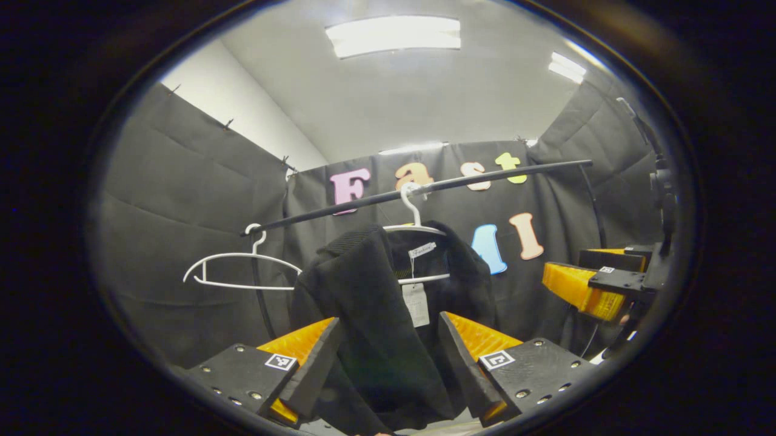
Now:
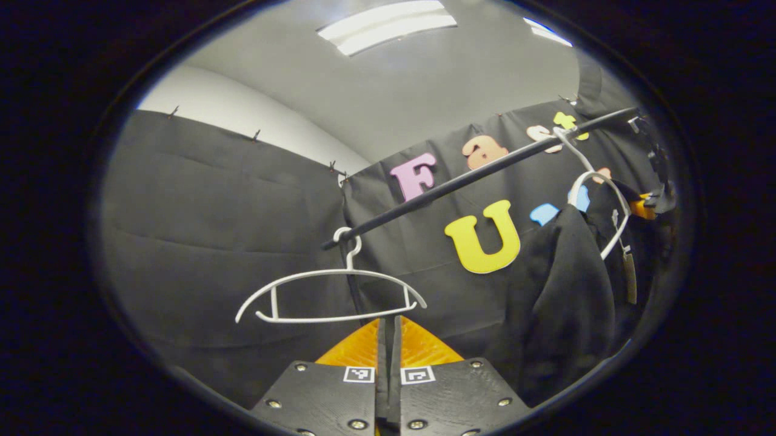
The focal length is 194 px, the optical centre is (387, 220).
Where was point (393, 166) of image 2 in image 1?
[334, 173]
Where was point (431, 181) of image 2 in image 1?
[361, 194]
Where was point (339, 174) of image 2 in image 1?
[289, 169]
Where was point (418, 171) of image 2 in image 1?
[353, 182]
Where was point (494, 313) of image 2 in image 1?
hidden
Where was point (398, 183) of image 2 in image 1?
[333, 189]
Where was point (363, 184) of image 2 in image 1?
[305, 183]
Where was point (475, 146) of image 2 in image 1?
[408, 171]
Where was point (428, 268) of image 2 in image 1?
hidden
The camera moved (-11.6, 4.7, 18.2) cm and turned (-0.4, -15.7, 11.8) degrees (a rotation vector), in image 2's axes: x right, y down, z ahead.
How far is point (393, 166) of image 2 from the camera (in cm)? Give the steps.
In image 1: (334, 173)
Lens distortion: too large to triangulate
Depth by eye ≈ 119.6 cm
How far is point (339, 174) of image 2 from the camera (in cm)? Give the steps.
In image 1: (289, 169)
Lens distortion: too large to triangulate
Depth by eye ≈ 143.0 cm
